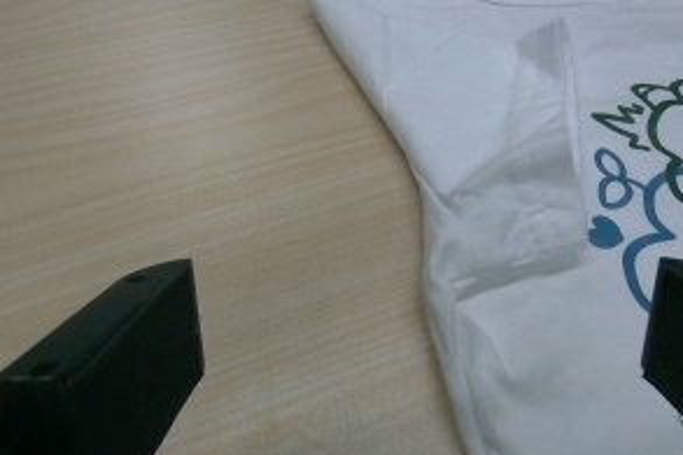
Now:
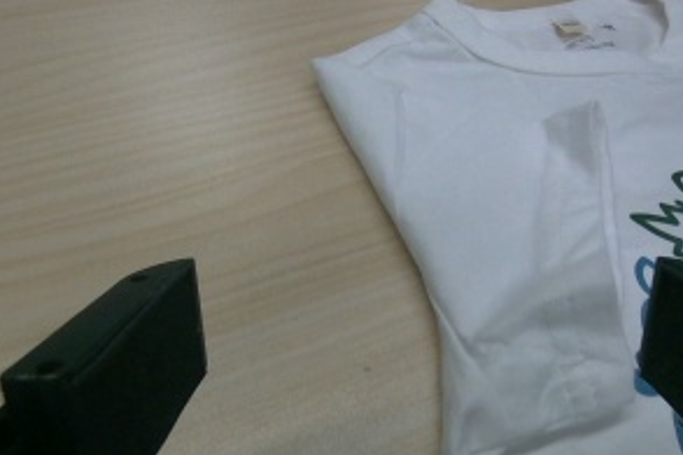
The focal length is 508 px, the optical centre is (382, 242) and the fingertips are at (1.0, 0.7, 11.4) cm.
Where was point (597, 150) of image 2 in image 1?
[563, 61]
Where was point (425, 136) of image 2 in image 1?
[410, 51]
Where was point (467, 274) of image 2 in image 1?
[446, 151]
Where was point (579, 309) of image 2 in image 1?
[539, 162]
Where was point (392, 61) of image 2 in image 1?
out of view
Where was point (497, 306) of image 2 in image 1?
[471, 170]
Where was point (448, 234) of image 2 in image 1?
[430, 122]
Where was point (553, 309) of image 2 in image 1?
[518, 164]
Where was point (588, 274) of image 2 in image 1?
[549, 140]
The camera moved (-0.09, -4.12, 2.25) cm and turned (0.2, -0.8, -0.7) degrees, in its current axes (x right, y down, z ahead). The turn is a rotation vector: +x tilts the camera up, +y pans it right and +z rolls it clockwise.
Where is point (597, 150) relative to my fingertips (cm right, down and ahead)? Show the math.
Match in image 1: (563, 61)
Lens distortion: small
Without the rotation = (563, 61) rotated by (-0.2, 0.8, 0.7) degrees = (573, 64)
Disparity in y = 64 - 150 = -86 px
Pixels from centre = 64 - 242 = -178 px
Depth = (focal length * move down - pixels from centre * move ahead) / disparity = (508 * (-4.12) - (-178) * 2.25) / (-86) = (-2092.96 - (-400.5)) / (-86) = -1692.46 / (-86) = 19.7 cm
Right of the camera = (x - centre x) * depth / focal length = (597 - 382) * 19.7 / 508 = 8.3 cm
Down from the camera = (y - centre y) * depth / focal length = (150 - 242) * 19.7 / 508 = -3.6 cm
From the fingertips = (right, down, depth) - fingertips = (8.3, -3.6, 19.7) - (1.0, 0.7, 11.4) = (7.3, -4.3, 8.3) cm
Would closing now pinch that exact spot? no
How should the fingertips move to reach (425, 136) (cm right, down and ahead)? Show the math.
Match in image 1: (410, 51)
Lens distortion: small
Without the rotation = (410, 51) rotated by (-0.2, 0.8, 0.7) degrees = (419, 53)
Disparity in y = 53 - 136 = -83 px
Pixels from centre = 53 - 242 = -189 px
Depth = (focal length * move down - pixels from centre * move ahead) / disparity = (508 * (-4.12) - (-189) * 2.25) / (-83) = (-2092.96 - (-425.25)) / (-83) = -1667.71 / (-83) = 20.1 cm
Right of the camera = (x - centre x) * depth / focal length = (425 - 382) * 20.1 / 508 = 1.7 cm
Down from the camera = (y - centre y) * depth / focal length = (136 - 242) * 20.1 / 508 = -4.2 cm
From the fingertips = (right, down, depth) - fingertips = (1.7, -4.2, 20.1) - (1.0, 0.7, 11.4) = (0.7, -4.9, 8.7) cm
Would closing now pinch that exact spot? no
